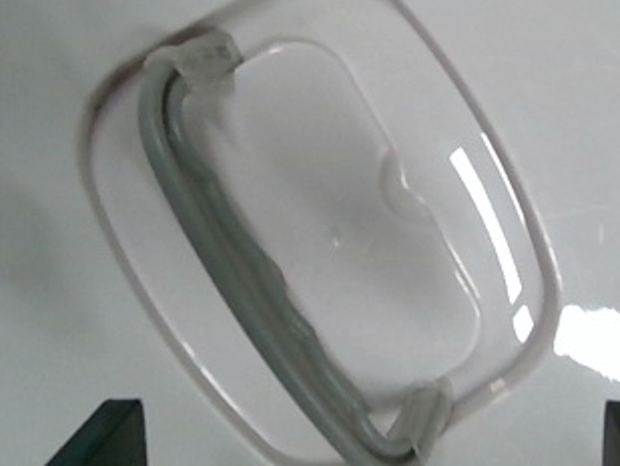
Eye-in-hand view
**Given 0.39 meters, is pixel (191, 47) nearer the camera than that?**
Yes.

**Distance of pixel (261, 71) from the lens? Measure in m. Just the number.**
0.230

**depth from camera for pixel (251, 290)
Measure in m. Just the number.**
0.232

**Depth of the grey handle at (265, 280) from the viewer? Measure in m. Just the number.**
0.235

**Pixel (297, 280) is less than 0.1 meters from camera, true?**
No.

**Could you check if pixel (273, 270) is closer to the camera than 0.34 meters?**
Yes.

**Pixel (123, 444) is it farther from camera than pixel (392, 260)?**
No.

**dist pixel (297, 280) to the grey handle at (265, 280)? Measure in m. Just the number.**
0.012

